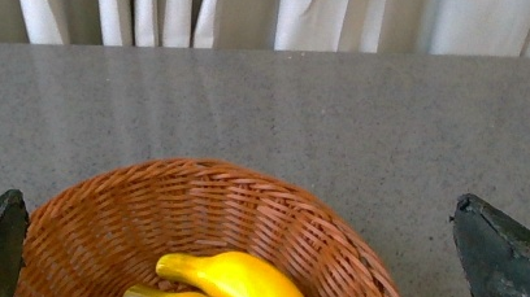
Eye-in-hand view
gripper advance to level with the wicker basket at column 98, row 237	17.0 cm
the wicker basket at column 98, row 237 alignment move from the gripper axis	left: 7.4 cm, then down: 18.4 cm
